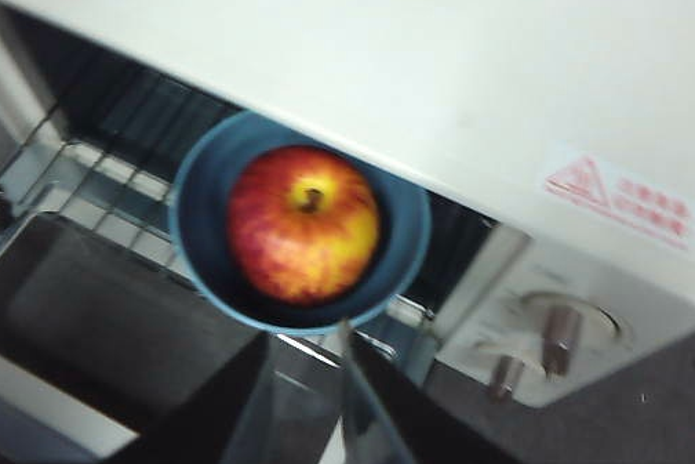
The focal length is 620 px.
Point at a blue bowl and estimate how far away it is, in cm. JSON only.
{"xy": [211, 169], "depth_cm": 30.6}
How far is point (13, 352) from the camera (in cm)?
38.4
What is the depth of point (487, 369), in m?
0.321
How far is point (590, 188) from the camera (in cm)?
21.3
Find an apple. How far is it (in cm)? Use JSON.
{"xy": [304, 210], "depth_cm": 27.6}
